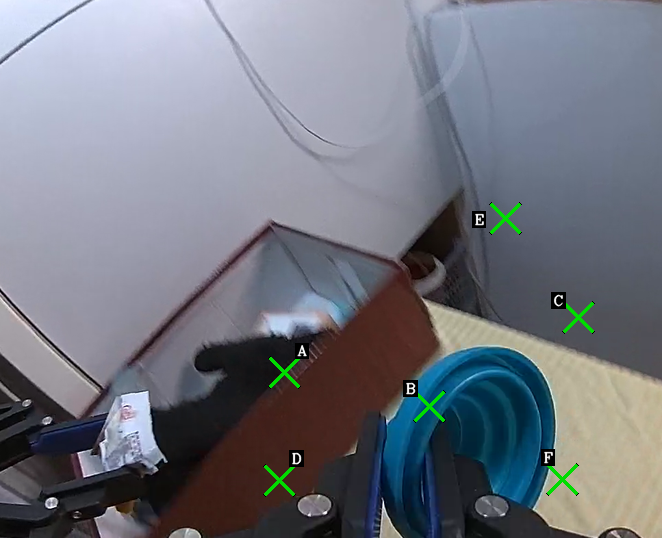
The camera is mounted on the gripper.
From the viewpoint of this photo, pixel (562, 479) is 0.221 metres away.
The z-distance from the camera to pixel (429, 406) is 0.100 metres.
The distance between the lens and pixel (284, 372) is 0.315 metres.
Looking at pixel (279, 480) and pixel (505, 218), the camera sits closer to pixel (279, 480).
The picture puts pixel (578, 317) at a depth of 0.730 metres.
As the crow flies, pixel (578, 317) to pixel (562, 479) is 0.614 metres.
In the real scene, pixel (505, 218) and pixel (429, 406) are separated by 0.689 metres, point to point.
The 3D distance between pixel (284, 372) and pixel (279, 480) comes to 0.083 metres.
